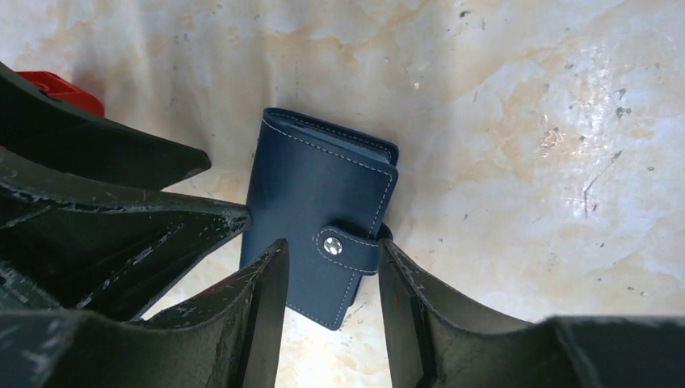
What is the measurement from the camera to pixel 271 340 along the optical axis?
107 mm

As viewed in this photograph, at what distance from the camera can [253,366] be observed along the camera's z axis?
8.5 centimetres

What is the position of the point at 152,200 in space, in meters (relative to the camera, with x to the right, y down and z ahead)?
(-0.073, 0.001, 0.134)

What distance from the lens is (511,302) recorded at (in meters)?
0.18

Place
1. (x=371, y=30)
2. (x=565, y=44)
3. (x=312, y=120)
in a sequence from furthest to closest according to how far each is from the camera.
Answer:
(x=312, y=120) > (x=371, y=30) > (x=565, y=44)

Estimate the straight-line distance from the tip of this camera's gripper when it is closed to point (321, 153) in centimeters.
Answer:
4.4

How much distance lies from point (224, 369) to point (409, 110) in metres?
0.13

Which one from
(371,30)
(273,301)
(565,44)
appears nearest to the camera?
(273,301)

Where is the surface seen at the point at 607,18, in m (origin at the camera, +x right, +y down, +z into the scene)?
(0.098, -0.066, 0.128)

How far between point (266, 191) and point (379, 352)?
0.13 meters

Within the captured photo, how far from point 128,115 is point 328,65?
14.5 centimetres

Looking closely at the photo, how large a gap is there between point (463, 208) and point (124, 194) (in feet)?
0.48

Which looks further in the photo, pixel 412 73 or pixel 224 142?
pixel 224 142

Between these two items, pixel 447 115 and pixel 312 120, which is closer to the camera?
pixel 447 115

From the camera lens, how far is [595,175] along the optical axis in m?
0.15

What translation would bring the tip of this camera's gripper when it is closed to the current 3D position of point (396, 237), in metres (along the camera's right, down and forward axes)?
(0.033, 0.002, 0.041)

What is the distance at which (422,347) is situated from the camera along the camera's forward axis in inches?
2.84

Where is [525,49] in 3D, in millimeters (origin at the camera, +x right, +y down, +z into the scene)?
(74, -59, 140)

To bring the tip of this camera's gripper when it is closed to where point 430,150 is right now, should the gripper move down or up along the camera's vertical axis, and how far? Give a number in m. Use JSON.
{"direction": "up", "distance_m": 0.042}

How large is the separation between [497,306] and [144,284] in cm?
17.2

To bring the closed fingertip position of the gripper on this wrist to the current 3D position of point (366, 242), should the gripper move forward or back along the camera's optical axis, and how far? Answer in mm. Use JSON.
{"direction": "forward", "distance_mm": 20}

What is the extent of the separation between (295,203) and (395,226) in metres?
0.06

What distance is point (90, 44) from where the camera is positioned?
0.22m

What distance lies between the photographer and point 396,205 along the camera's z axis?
0.18 metres

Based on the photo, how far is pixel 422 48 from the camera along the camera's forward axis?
0.15 m

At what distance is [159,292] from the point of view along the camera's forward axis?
0.495 ft

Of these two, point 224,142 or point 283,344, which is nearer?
point 224,142
